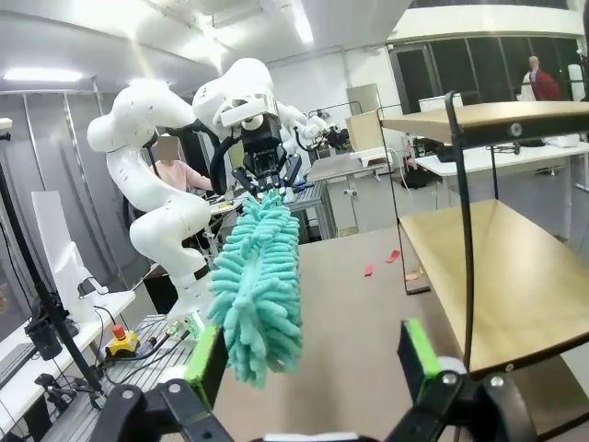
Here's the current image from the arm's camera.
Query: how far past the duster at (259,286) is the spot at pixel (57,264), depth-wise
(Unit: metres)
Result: 0.61 m
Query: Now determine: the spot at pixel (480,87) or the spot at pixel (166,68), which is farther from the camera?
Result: The spot at pixel (480,87)
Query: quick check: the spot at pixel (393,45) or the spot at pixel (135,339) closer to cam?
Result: The spot at pixel (135,339)
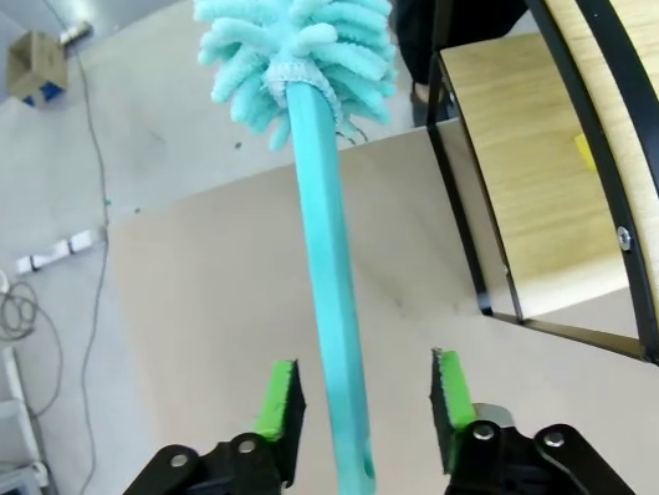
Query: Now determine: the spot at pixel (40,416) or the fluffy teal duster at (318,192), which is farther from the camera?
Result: The spot at pixel (40,416)
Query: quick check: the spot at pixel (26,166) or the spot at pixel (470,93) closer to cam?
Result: The spot at pixel (470,93)
